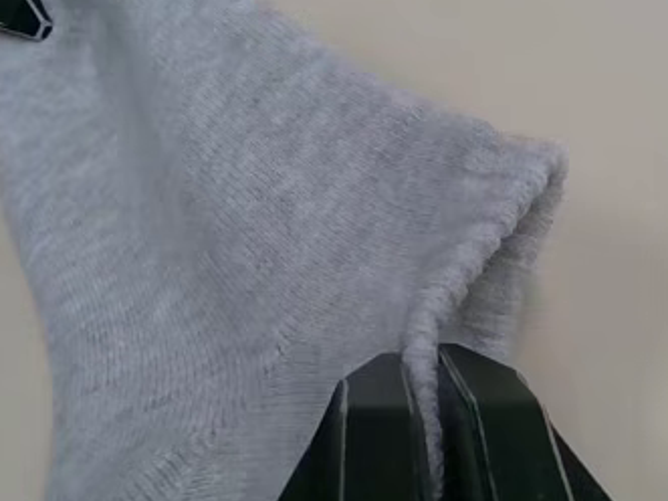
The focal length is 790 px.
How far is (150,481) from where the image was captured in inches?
4.38

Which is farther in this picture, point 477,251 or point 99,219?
point 99,219

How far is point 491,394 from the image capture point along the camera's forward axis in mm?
77

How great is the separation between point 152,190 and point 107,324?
0.091 ft

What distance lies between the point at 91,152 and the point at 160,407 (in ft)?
0.241

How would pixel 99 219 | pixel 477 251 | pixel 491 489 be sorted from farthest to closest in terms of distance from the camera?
pixel 99 219, pixel 477 251, pixel 491 489

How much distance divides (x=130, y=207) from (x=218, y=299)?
0.038m

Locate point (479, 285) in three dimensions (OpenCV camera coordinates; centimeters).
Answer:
(2.0, 0.5, 10.6)

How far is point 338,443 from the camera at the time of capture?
0.231 ft

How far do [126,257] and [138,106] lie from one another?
0.037m

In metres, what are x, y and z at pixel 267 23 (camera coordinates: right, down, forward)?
(-0.012, -0.043, 0.153)

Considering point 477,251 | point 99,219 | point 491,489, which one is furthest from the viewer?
point 99,219

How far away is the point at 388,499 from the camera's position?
0.210 ft

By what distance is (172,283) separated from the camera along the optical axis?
0.136 m

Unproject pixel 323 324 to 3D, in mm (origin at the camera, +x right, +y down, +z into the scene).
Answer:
(-1, 11, 114)

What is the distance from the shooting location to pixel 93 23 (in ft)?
0.636

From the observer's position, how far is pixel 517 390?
7.9 cm

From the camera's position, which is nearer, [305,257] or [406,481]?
[406,481]

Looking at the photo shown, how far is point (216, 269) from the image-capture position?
0.130 meters

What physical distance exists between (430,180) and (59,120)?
0.106 meters

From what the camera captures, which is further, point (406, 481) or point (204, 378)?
point (204, 378)

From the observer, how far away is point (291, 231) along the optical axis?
124mm

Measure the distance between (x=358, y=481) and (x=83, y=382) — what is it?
8.0 cm
